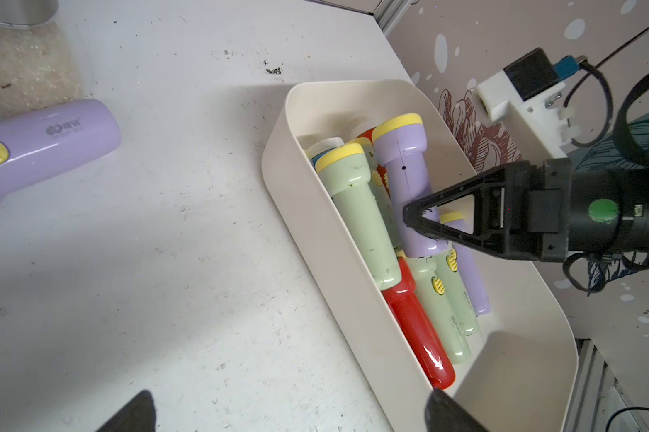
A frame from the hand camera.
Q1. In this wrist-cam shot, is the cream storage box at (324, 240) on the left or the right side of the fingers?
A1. right

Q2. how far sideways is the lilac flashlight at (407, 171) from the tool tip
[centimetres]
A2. right by 10.9 cm

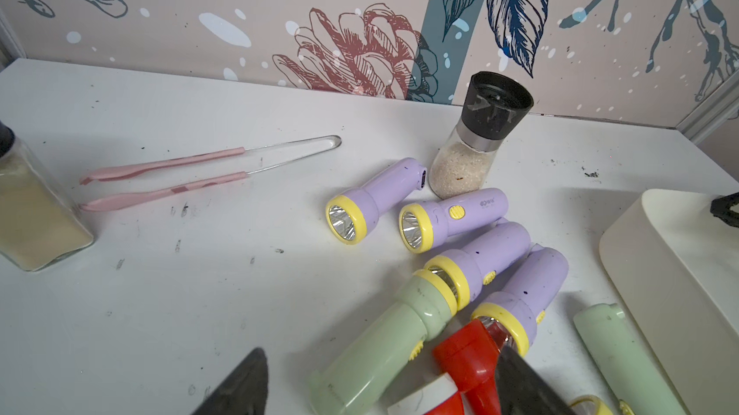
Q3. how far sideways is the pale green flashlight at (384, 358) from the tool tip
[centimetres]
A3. right by 0.3 cm

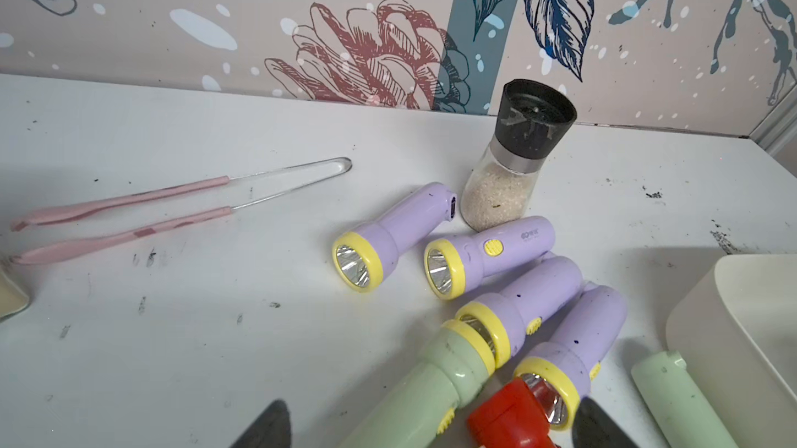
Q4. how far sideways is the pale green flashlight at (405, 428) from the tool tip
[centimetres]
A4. left by 1.3 cm

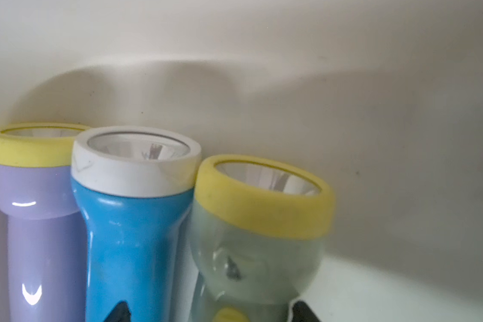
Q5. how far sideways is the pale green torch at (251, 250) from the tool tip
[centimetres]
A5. right by 1.1 cm

